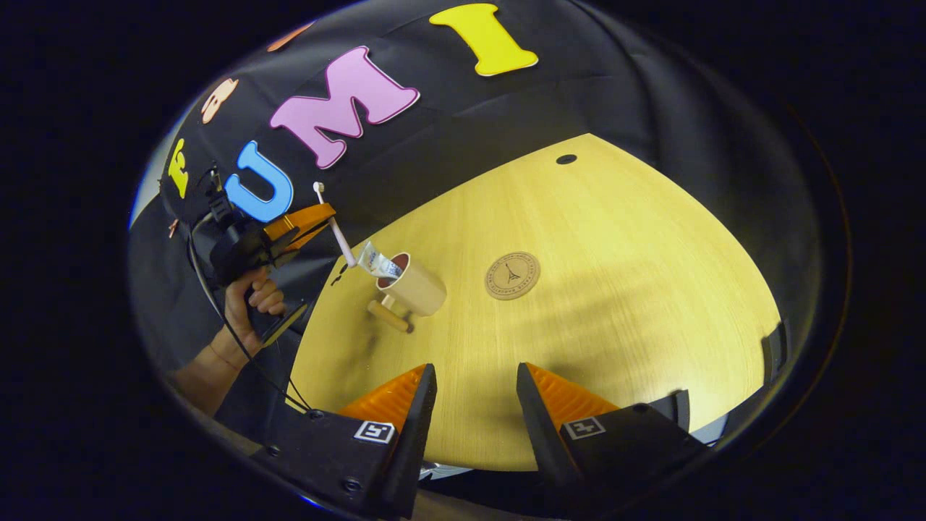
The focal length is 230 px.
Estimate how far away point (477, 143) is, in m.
0.559
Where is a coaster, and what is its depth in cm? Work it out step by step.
Location: (512, 275)
Edges: (485, 285), (540, 267)
Apparent size = √((540 - 485)² + (285 - 267)²) = 58 px
Physical size ≈ 8.6 cm
Distance = focal length × physical size / apparent size = 230 × 8.6 / 58 = 34.1 cm
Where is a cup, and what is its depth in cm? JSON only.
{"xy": [412, 288], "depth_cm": 33.2}
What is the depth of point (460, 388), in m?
0.249
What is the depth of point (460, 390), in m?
0.246
